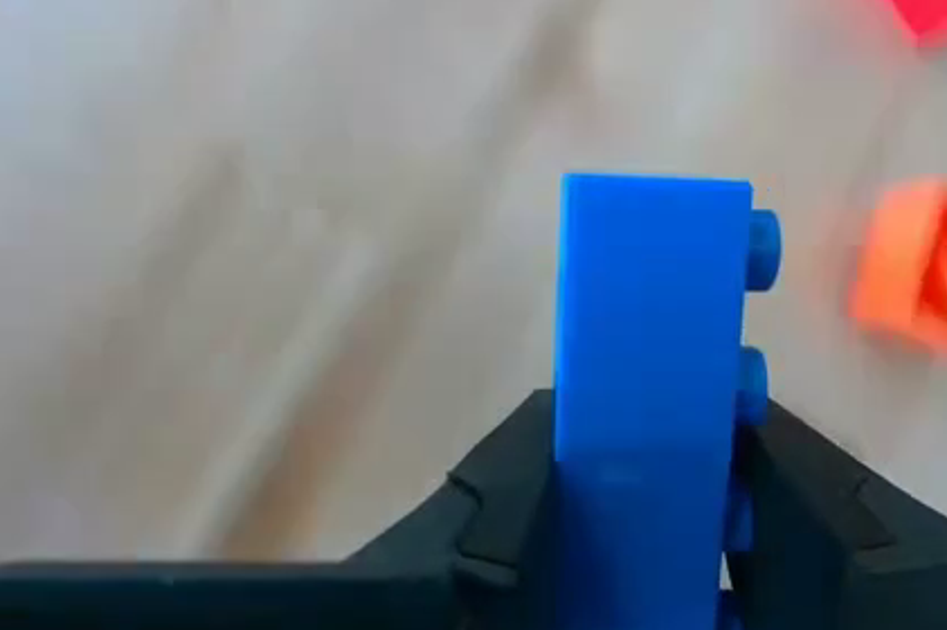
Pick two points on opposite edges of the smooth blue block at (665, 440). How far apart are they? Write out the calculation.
Actual size ~ 2.0 cm
Edges: (553, 429), (733, 447)
Size in pixels = sqrt((733 - 553)**2 + (447 - 429)**2) = 181 px
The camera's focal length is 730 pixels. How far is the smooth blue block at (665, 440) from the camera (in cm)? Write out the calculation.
Distance from the camera = focal length * actual size / size in pixels = 730 * 2.0 / 181 = 8.1 cm
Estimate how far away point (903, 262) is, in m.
0.162
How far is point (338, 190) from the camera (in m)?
0.141
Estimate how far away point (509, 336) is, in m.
0.150
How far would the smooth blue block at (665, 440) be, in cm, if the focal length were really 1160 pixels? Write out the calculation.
Distance from the camera = focal length * actual size / size in pixels = 1160 * 2.0 / 181 = 12.8 cm
